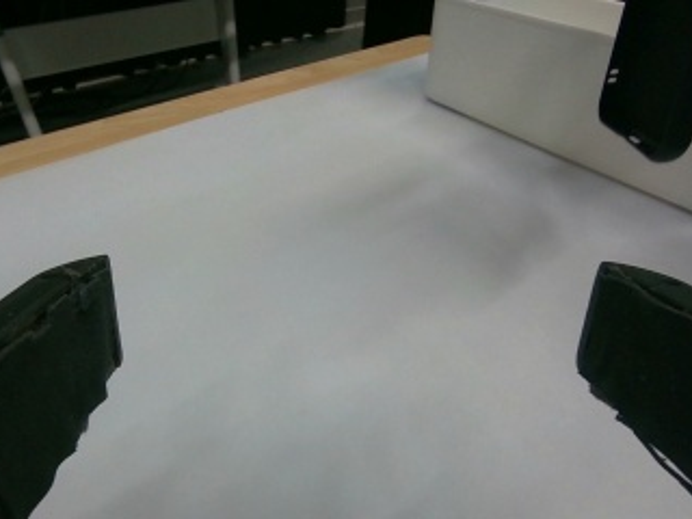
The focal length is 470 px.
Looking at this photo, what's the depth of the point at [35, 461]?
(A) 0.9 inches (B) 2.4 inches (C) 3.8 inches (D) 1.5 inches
B
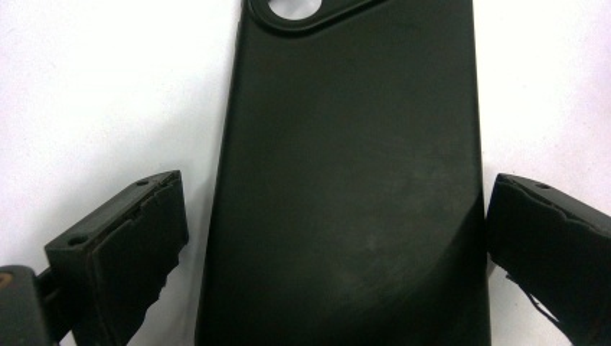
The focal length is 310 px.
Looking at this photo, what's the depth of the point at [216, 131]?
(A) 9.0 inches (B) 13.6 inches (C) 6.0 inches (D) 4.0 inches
D
